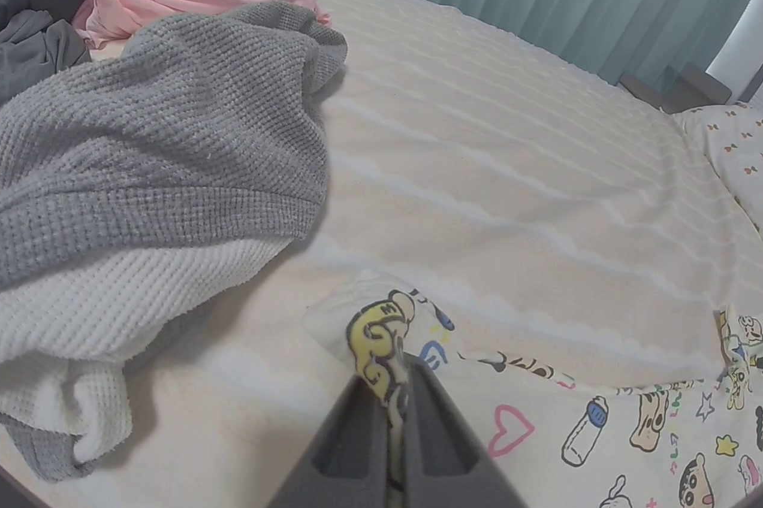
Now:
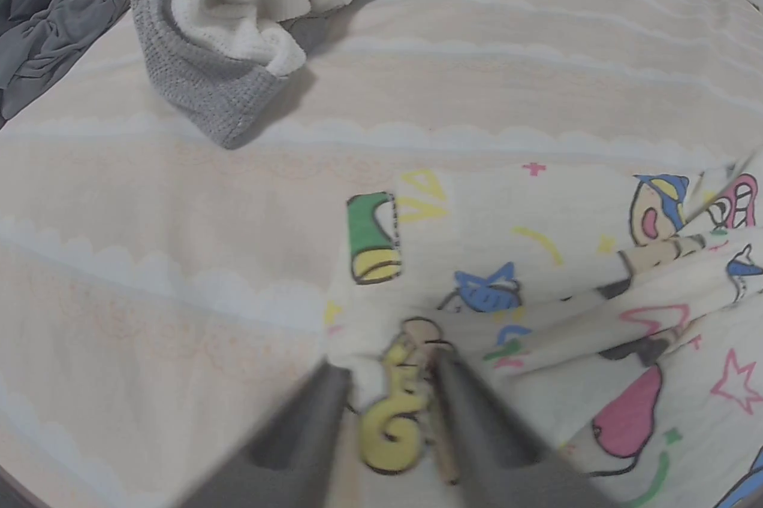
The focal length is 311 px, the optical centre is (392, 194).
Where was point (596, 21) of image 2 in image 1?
[582, 356]
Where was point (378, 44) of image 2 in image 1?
[257, 385]
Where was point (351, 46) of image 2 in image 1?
[222, 370]
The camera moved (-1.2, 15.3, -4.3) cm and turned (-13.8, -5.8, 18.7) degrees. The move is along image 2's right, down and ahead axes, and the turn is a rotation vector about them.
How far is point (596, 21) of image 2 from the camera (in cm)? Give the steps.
Match in image 1: (582, 356)
Lens distortion: too large to triangulate
Depth by eye ~ 20.0 cm
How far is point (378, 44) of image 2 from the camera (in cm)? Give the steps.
Match in image 1: (257, 385)
Lens distortion: too large to triangulate
Depth by eye ~ 17.5 cm
